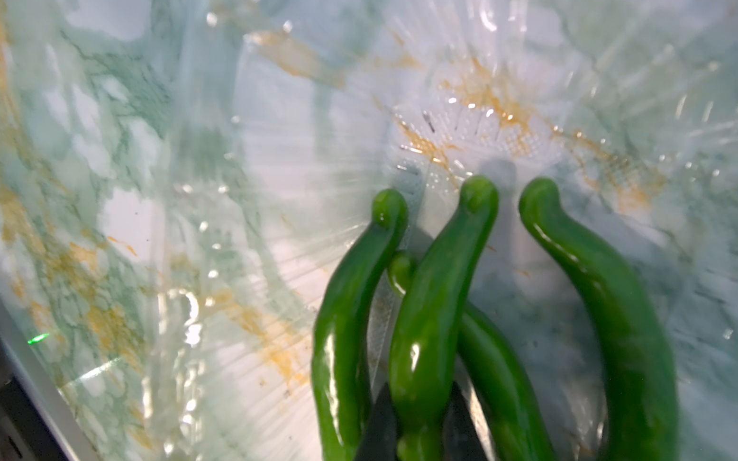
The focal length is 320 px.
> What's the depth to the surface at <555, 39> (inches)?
3.0 inches.
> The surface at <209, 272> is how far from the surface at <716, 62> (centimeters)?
17.3 centimeters.
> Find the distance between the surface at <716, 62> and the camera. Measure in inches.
2.5 inches.
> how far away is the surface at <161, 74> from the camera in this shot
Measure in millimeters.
131 millimeters.
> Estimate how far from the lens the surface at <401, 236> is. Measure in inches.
3.9 inches.
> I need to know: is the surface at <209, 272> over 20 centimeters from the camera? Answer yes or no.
No.
